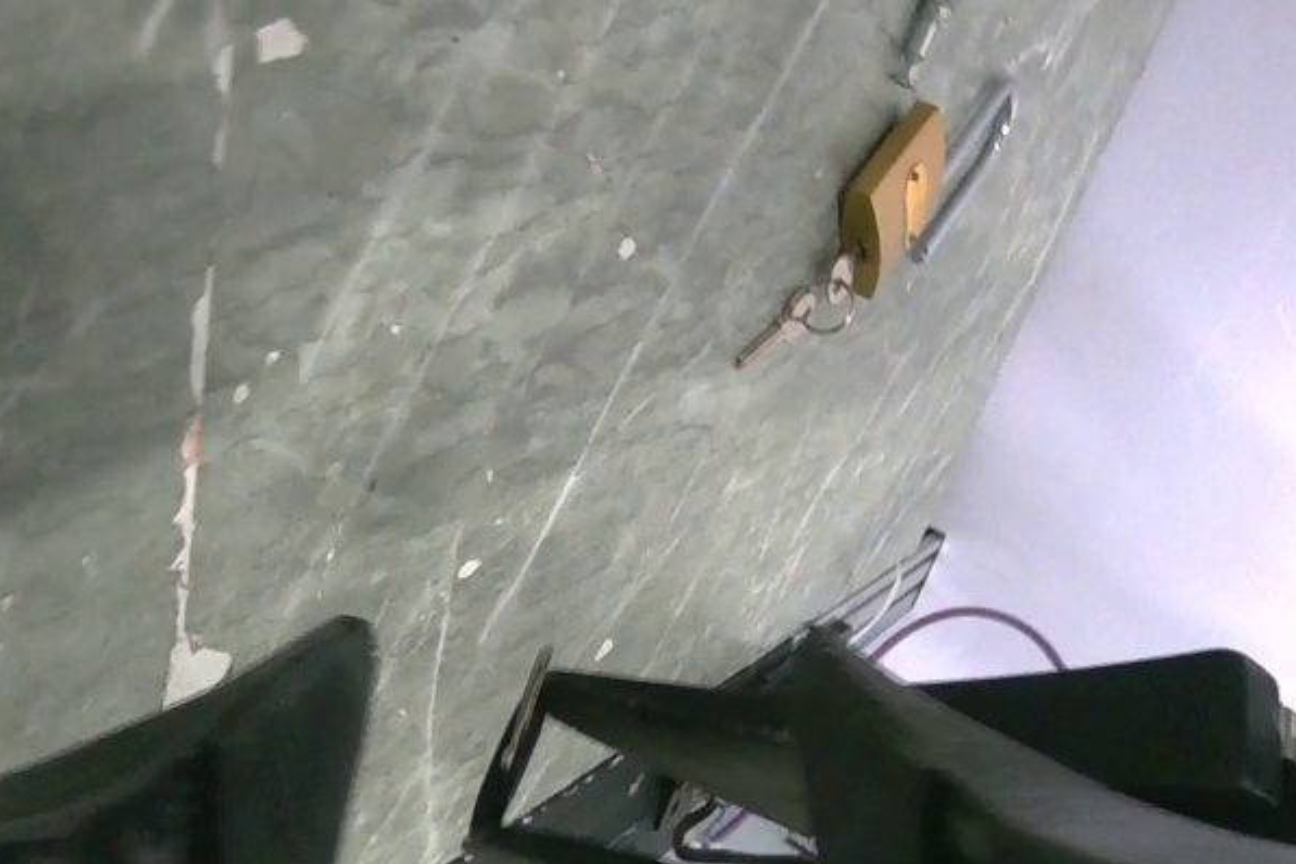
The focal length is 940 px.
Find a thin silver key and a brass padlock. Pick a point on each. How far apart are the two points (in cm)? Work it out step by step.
Thin silver key: pixel (802, 302), depth ≈ 33.7 cm
Brass padlock: pixel (893, 194), depth ≈ 32.3 cm
Difference in the image plane ≈ 4.5 cm
Depth difference = 33.7 - 32.3 = 1.4 cm
Total distance = √(difference in the image plane² + depth difference²) = √(4.5² + 1.4²) = 4.7 cm
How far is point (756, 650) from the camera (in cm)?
50.7
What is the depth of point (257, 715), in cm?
10.1
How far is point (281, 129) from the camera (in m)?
0.154
